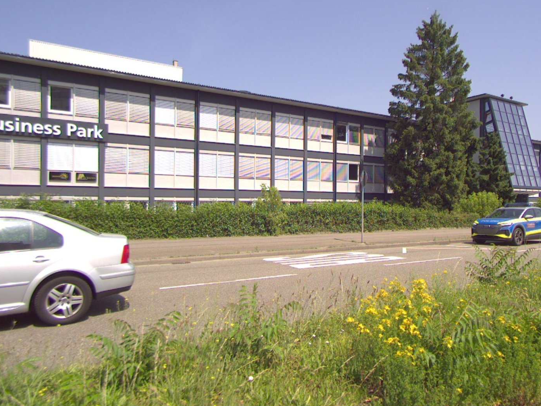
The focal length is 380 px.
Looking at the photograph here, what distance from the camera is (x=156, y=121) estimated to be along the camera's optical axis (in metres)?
28.3

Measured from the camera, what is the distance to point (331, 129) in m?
35.4

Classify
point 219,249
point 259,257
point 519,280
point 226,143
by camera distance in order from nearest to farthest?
point 519,280 < point 259,257 < point 219,249 < point 226,143

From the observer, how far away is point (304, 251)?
1272cm

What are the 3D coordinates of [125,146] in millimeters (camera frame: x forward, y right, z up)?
(27278, -10017, 3751)

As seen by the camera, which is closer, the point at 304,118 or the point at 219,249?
the point at 219,249

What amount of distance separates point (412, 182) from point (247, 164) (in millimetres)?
13720

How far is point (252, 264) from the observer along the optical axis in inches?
380

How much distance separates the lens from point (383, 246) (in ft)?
46.3

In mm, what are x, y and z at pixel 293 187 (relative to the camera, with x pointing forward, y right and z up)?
(33547, 2013, 1265)

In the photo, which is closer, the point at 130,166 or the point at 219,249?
the point at 219,249

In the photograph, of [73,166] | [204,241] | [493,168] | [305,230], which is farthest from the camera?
[493,168]

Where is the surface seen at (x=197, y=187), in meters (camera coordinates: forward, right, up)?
(29.64, -5.55, 1.13)

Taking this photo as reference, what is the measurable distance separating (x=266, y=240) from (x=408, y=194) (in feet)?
69.0

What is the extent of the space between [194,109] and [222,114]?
7.49 ft

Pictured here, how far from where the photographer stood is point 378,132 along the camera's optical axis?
1503 inches

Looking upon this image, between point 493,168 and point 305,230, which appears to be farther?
point 493,168

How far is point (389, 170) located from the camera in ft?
113

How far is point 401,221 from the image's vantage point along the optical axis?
22.1 m

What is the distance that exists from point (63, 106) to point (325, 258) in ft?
87.4

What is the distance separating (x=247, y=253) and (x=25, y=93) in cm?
2072

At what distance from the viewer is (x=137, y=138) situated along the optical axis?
90.6ft

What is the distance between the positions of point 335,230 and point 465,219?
1141cm
